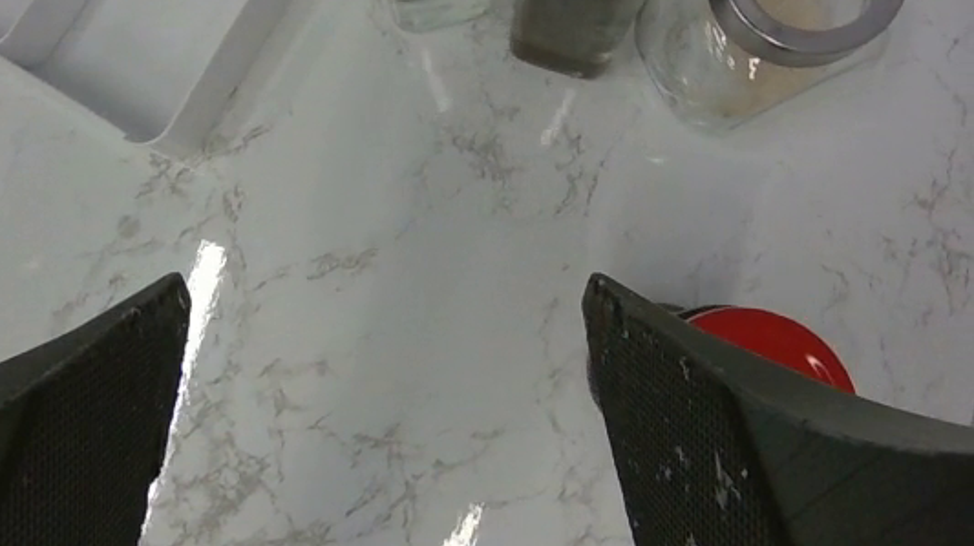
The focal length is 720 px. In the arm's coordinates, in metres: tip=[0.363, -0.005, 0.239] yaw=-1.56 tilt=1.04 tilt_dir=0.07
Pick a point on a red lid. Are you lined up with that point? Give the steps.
Red lid: at (762, 333)
Spot straight below the gripper: (436, 305)
Offset right in the picture: about 0.111 m
Offset up in the picture: about -0.012 m
Picture right, in the arm's axes = (cos(yaw), sin(yaw)) = (cos(-1.56), sin(-1.56)) = (0.011, -1.000)
Picture up, in the arm's axes = (-sin(yaw), cos(yaw)) = (1.000, 0.011)
Move = offset right * picture right + offset up * picture up = 0.111 * (0.011, -1.000) + (-0.012) * (1.000, 0.011) = (-0.011, -0.111) m
New position = tip + move = (0.363, -0.005) + (-0.011, -0.111) = (0.352, -0.116) m
Distance to move = sqrt((-0.011)^2 + (-0.111)^2) = 0.112 m
Lined up (within 0.02 m)? 0.112 >= 0.02, so no
